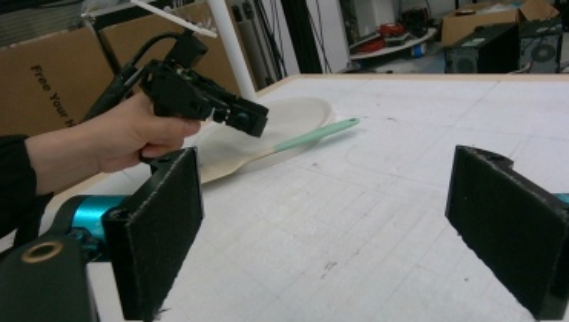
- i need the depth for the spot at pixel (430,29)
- 284.7 cm
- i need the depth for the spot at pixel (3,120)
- 155.6 cm
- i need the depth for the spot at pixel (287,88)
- 66.3 cm
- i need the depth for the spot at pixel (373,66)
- 289.2 cm
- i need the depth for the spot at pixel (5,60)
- 150.4 cm
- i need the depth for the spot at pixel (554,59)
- 142.0 cm
